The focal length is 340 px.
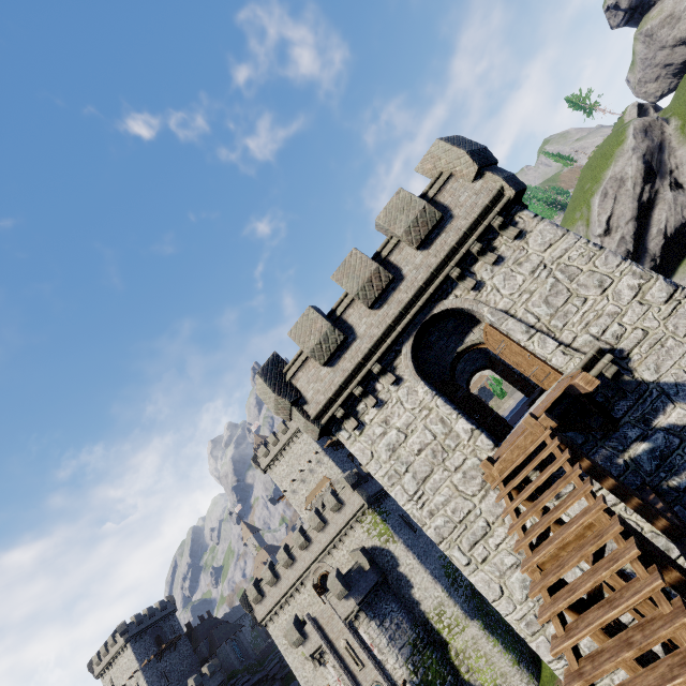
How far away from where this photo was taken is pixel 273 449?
55.4 meters

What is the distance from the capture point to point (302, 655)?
1483 inches

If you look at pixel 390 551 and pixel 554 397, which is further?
pixel 390 551

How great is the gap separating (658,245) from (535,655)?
194ft

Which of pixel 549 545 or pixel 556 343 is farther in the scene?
pixel 556 343

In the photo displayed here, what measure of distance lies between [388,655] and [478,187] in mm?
39032

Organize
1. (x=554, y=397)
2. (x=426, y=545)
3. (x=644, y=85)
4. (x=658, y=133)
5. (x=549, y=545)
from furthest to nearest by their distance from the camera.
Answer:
(x=644, y=85), (x=658, y=133), (x=426, y=545), (x=554, y=397), (x=549, y=545)

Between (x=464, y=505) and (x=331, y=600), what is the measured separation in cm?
3156

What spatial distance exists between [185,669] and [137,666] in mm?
8736

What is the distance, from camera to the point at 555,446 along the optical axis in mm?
6441

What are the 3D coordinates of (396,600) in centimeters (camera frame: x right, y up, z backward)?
(527, -2560, -3406)

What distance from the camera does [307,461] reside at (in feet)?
170

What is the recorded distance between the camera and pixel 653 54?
212 ft

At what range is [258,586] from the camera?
40844 mm

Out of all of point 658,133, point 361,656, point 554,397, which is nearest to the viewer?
point 554,397

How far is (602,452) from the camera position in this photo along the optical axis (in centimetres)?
897

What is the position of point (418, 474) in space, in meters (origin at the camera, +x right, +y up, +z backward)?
(2.36, -4.10, -10.71)

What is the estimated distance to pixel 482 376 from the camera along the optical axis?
74750 millimetres

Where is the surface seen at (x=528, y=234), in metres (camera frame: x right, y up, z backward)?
(5.76, 3.37, -10.63)

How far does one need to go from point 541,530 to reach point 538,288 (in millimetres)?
7020

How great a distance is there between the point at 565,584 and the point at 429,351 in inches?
305

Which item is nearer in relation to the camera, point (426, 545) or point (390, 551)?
point (390, 551)

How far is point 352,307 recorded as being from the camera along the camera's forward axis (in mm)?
12125
